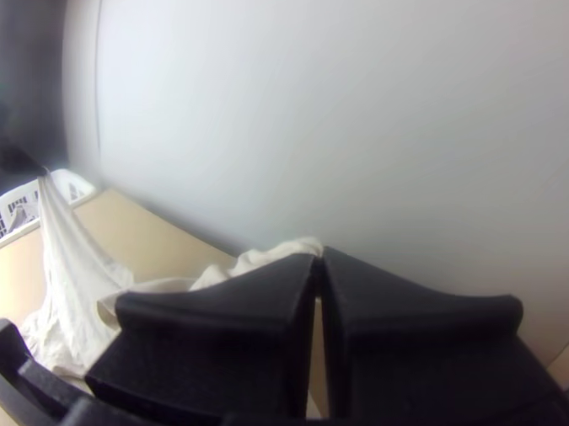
Input: nearer the camera? the spot at pixel (448,101) or the spot at pixel (290,123)
Output: spot at pixel (448,101)
Input: By how much does the camera's distance to the spot at pixel (207,227) exceed its distance to the spot at pixel (505,163) in millimetres? Leave out the unit.
Output: 432
Input: how far between the spot at pixel (290,123) and the spot at pixel (207,227)
In millimetres, please. Leave out the unit.
Output: 421
Input: How much distance lies between the spot at pixel (441,4) and the spot at pixel (505,163), point to point in millimetres? Leave out the unit.
Output: 313
